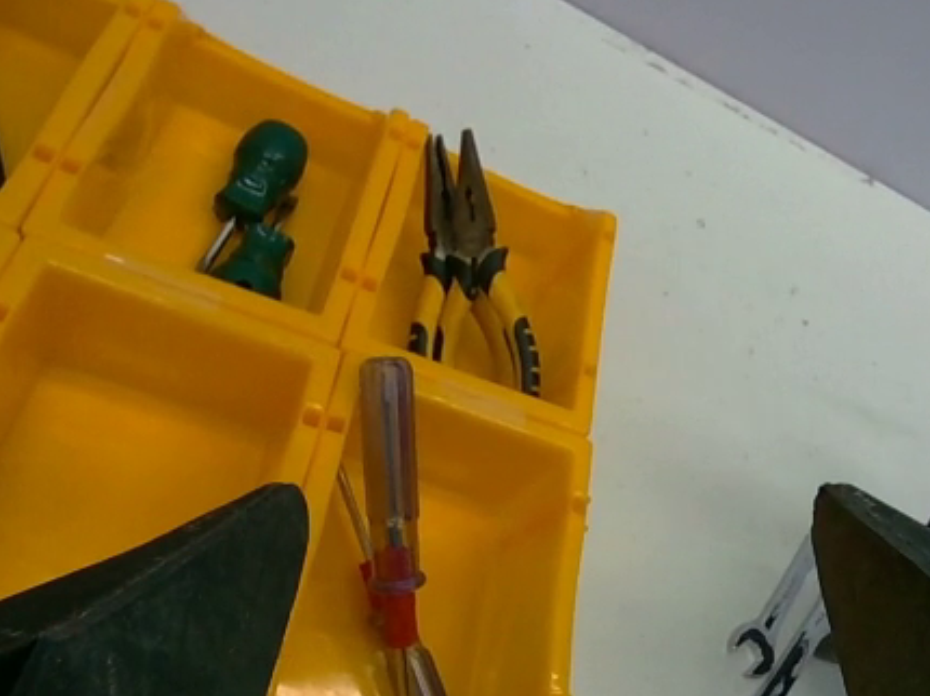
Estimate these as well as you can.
1. Suppose I mirror this picture across its horizontal axis. Would the silver wrench at [760, 632] then appear on the right or left?
1: right
2: left
1: right
2. Using a camera frame where z increases straight out from the lens, is the z value of the silver wrench at [760, 632] smaller than that of the screwdriver at [383, 379]?
1: yes
2: no
2: no
3. Moving from the screwdriver at [383, 379] to the silver wrench at [760, 632], does the horizontal pixel coordinate increase?
1: no
2: yes
2: yes
